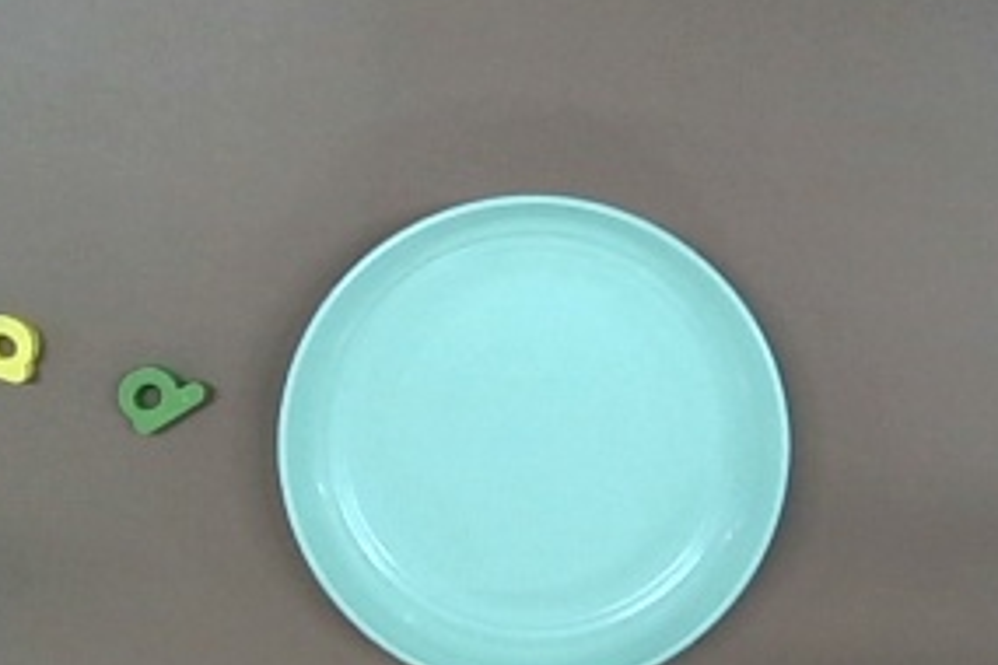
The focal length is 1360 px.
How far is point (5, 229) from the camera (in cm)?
53.8
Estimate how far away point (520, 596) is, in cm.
56.1
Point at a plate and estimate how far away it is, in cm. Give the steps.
Location: (534, 414)
Endpoints: (281, 446), (789, 446)
Span in pixels = 789 - 281 = 508 px
Actual span ≈ 20.0 cm
Depth = focal length × actual span / span in pixels = 1360 × 20.0 / 508 = 53.5 cm
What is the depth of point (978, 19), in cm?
53.2
